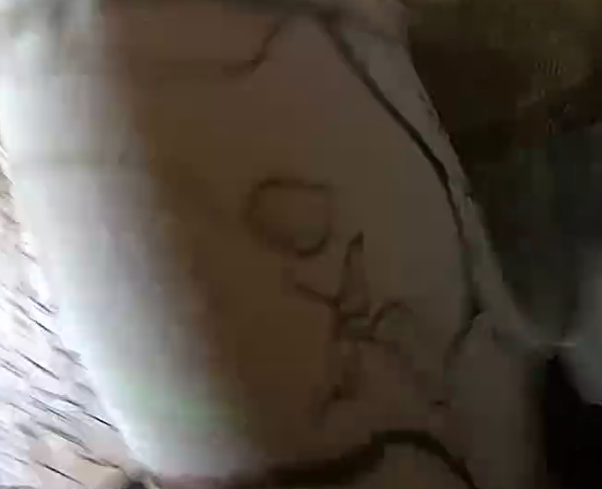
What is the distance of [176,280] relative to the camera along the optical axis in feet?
0.179

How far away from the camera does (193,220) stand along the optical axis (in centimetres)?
5.6

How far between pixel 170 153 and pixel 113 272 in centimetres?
1.3

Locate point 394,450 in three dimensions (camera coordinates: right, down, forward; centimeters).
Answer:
(0.9, 2.2, 5.8)

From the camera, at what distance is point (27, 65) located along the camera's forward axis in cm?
5.6

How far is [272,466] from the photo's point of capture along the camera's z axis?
0.176 feet

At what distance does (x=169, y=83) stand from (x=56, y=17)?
0.052 feet

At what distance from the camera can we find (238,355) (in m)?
0.055

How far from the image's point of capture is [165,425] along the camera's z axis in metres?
0.055

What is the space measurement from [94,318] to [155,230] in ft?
0.038

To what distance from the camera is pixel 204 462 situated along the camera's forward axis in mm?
54

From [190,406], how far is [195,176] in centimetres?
2.3

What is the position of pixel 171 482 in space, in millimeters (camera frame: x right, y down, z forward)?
(-14, 25, 55)

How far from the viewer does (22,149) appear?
57 millimetres

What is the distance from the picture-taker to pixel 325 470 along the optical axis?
54 mm

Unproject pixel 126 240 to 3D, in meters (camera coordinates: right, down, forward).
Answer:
(-0.017, 0.000, 0.054)
